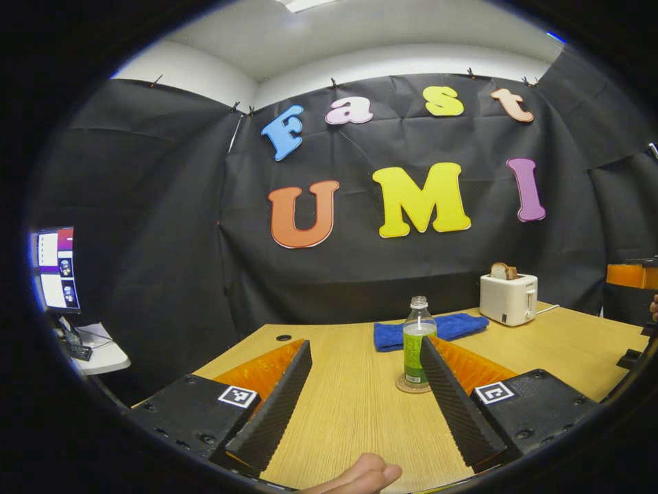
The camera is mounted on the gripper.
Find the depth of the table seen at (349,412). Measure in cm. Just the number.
24.4
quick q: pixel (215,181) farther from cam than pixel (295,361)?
yep
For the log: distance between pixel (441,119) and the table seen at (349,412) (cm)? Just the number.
106.0
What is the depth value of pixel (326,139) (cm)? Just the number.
81.2
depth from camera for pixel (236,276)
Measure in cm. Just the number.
82.0
